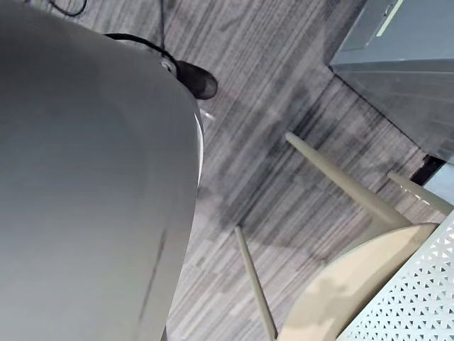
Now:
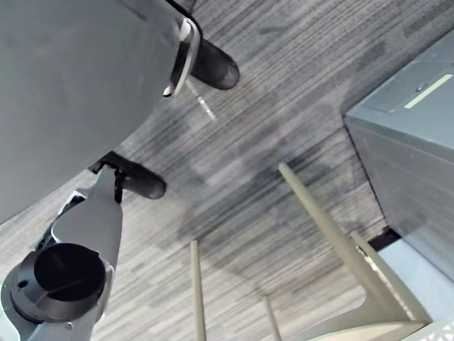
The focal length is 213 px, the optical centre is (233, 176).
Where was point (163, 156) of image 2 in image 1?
hidden
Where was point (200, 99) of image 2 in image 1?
hidden
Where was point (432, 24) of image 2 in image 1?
out of view
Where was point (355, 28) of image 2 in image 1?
out of view
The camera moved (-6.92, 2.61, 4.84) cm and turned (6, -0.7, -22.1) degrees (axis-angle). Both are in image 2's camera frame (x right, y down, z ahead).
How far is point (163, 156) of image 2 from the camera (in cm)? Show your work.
Same point in image 1: hidden, so can't triangulate
Depth ~ 64.5 cm
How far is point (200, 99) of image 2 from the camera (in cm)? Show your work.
Same point in image 1: hidden, so can't triangulate
Depth ~ 58.3 cm
